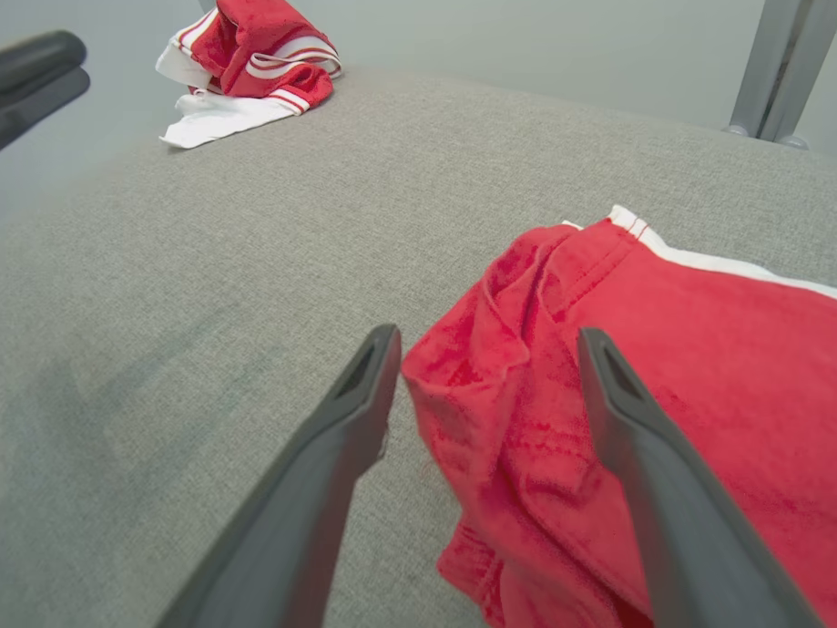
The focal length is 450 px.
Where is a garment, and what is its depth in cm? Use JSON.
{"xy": [251, 54], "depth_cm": 39.5}
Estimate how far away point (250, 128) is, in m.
0.40
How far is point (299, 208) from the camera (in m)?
0.30
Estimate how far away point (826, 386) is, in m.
0.12
